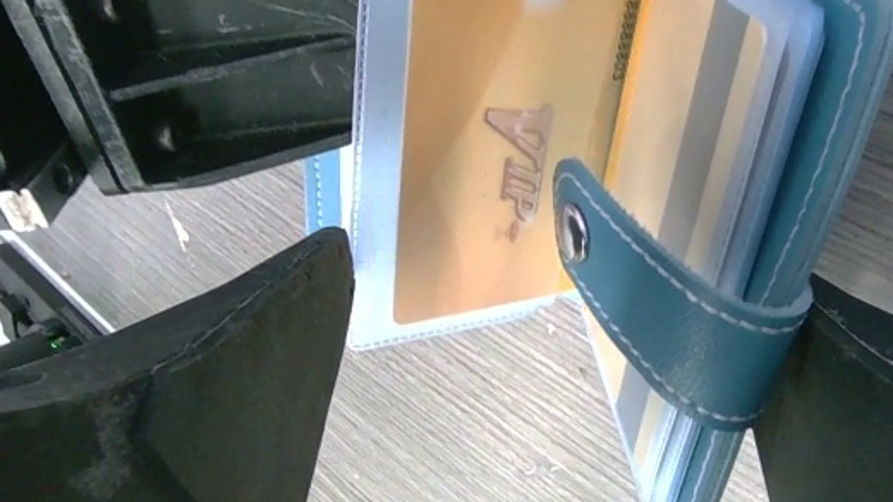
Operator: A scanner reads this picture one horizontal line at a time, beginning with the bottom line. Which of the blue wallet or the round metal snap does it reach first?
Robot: the blue wallet
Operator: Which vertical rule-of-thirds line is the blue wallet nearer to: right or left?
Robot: right
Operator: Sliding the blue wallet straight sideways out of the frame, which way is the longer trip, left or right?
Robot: left
